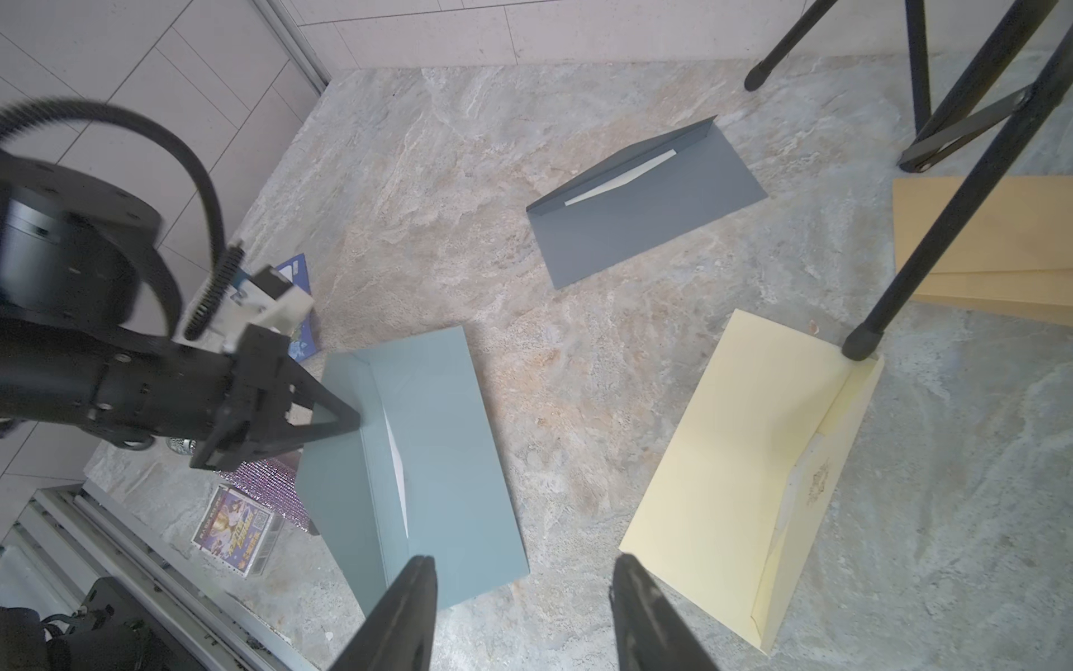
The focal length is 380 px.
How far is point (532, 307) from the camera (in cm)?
40.3
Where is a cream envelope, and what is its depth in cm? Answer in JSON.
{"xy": [748, 483], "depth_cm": 29.2}
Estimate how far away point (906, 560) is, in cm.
25.2
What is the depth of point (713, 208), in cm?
38.2
